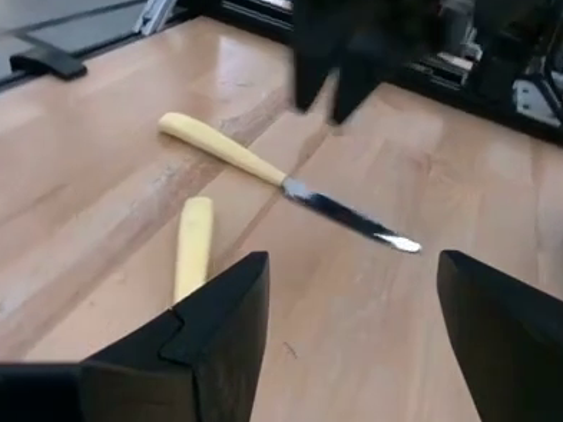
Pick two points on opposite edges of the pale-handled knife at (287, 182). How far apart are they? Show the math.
Actual span ≈ 21.1 cm
Endpoints: (163, 116), (417, 251)
Span in pixels = √((417 − 163)² + (251 − 116)²) = 288 px
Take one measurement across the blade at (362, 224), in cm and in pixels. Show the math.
Actual span ≈ 10.4 cm
Endpoints: (283, 184), (417, 252)
Span in pixels = √((417 − 283)² + (252 − 184)²) = 150 px
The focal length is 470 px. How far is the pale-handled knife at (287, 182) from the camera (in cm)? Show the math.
Distance from the camera = focal length × actual span ÷ span in pixels = 470 × 21.1 ÷ 288 = 34.4 cm
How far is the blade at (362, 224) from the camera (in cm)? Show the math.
Distance from the camera = focal length × actual span ÷ span in pixels = 470 × 10.4 ÷ 150 = 32.6 cm
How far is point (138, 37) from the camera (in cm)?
48.4
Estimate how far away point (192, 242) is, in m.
0.268
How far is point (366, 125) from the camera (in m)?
0.440
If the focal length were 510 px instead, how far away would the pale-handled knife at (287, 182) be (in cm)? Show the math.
Distance from the camera = focal length × actual span ÷ span in pixels = 510 × 21.1 ÷ 288 = 37.4 cm
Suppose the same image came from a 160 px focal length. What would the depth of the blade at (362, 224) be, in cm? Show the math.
Distance from the camera = focal length × actual span ÷ span in pixels = 160 × 10.4 ÷ 150 = 11.1 cm
